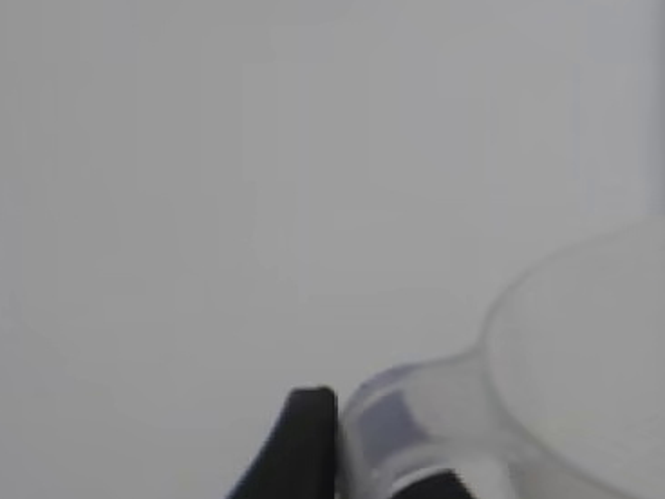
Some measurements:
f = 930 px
As far as I can tell, pixel (9, 411) is 0.543 m from the camera.
The z-distance from the camera to pixel (152, 94) is 0.574 m.
From the lens, pixel (385, 122) is about 0.595 m away.
